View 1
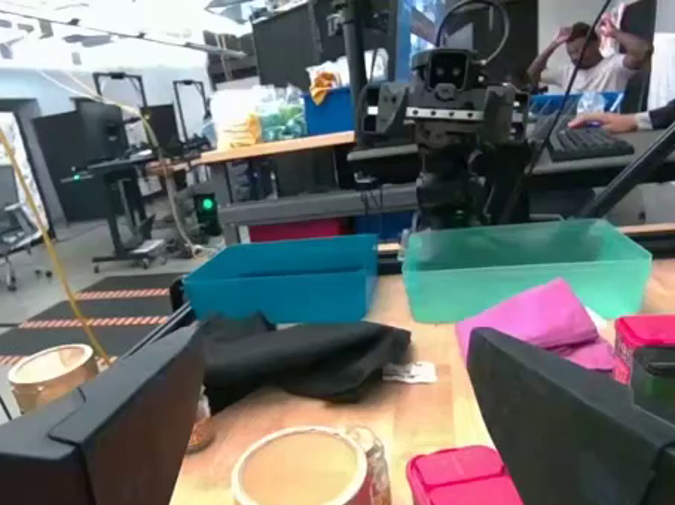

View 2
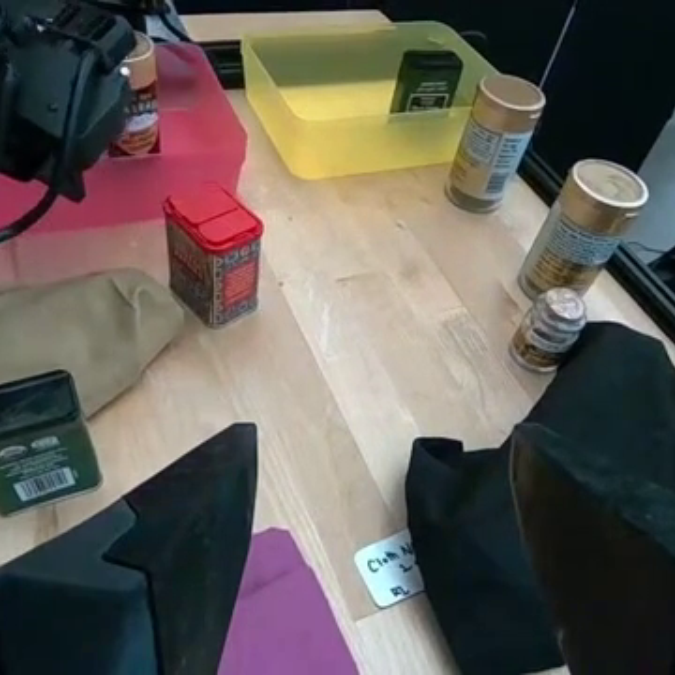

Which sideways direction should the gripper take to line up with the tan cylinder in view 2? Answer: right
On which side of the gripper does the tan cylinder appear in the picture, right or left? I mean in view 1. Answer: left
